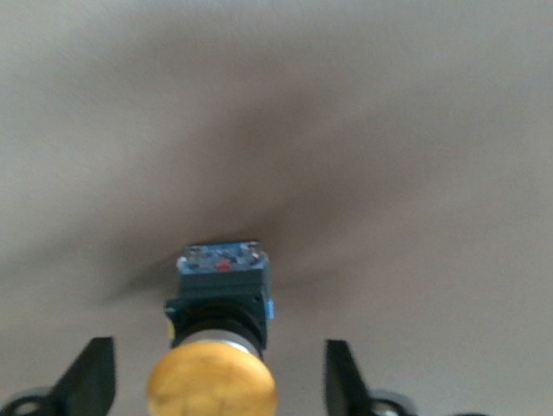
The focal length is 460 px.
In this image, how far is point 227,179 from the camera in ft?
0.625

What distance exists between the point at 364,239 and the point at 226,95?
8.7cm

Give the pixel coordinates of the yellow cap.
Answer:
[212, 389]

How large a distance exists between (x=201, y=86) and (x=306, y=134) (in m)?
0.046

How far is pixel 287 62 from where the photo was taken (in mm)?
175

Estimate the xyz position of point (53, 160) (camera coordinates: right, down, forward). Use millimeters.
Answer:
(-90, -19, 181)

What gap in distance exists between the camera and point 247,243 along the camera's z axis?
0.651 feet

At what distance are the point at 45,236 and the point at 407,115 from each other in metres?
0.159

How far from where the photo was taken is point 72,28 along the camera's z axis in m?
0.164

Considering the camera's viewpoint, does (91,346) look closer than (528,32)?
Yes

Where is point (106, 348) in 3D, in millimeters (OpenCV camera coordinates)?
(-54, 44, 145)

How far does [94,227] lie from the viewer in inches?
7.60

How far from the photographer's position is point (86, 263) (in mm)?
199

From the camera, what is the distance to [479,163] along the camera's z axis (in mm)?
198

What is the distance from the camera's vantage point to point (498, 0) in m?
0.174

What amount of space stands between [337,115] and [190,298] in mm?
90

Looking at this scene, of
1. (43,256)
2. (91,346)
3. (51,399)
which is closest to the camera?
(51,399)
